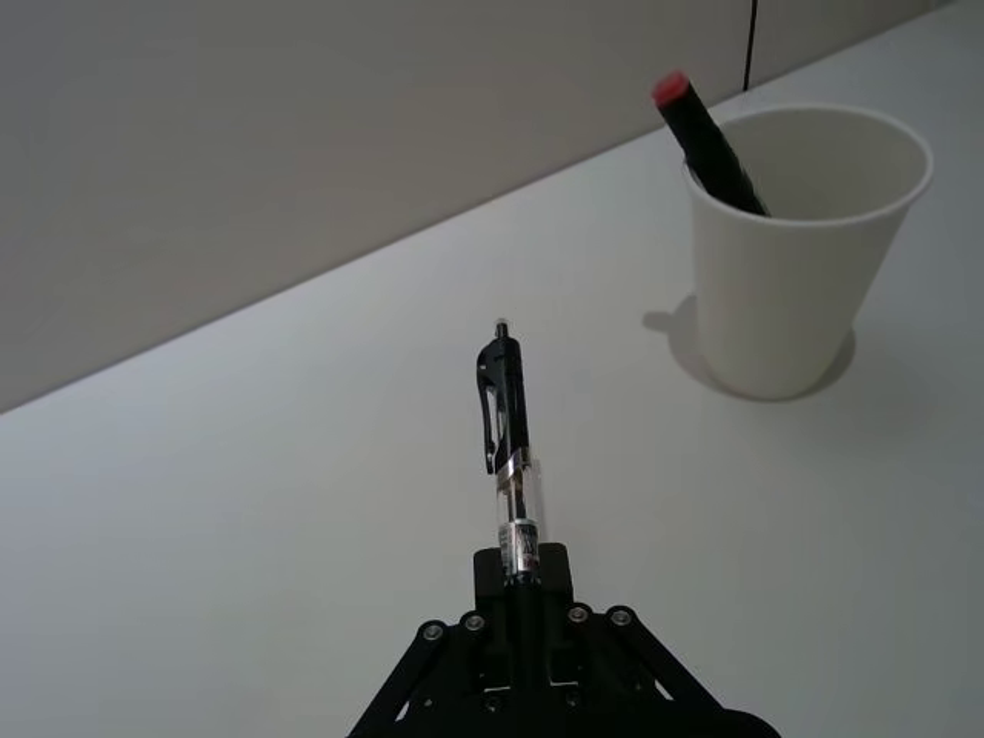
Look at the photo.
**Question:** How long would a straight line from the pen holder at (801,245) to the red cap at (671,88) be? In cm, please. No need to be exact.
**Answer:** 9 cm

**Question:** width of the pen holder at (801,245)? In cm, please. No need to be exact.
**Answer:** 9 cm

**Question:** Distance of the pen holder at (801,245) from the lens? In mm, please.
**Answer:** 243 mm

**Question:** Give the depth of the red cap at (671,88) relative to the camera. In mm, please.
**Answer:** 256 mm

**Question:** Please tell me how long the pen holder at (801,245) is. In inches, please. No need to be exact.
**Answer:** 5 in

